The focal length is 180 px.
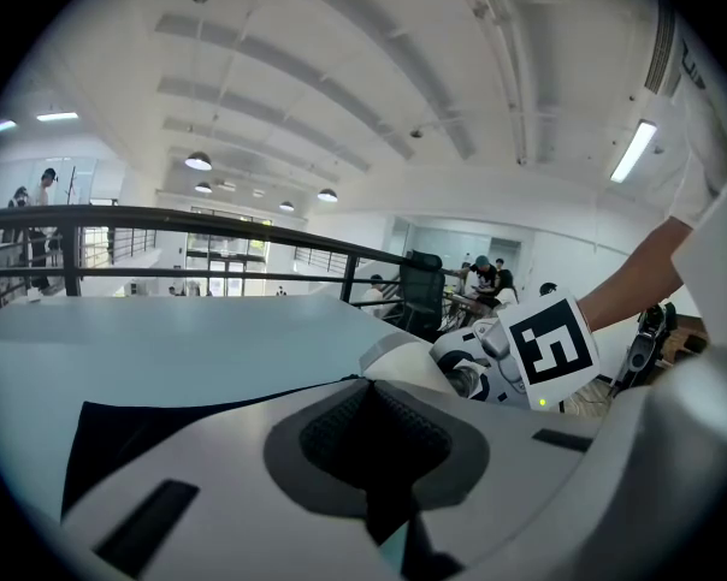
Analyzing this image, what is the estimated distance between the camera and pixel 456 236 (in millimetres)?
5148

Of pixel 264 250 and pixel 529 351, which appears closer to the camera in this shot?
pixel 529 351

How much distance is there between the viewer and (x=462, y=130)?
2457mm

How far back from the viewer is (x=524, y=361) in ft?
0.38

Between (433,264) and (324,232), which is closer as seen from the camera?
(433,264)

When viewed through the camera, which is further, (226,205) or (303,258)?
(303,258)

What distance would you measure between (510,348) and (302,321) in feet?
1.64

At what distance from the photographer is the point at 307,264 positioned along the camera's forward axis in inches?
288.06

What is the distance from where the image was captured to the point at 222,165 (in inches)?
164.15

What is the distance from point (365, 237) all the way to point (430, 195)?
2.22 m

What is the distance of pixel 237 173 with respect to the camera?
4885 mm

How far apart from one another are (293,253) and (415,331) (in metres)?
7.62

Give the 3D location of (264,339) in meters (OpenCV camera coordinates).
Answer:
(-0.223, 0.111, 0.374)

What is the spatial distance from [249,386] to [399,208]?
16.345 feet

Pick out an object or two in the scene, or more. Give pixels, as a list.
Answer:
- black cloth (136,424)

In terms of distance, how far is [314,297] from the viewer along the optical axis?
777 millimetres

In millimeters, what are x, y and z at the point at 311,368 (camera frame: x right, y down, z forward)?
(-99, 148, 321)

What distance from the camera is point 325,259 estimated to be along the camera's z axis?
21.852 ft
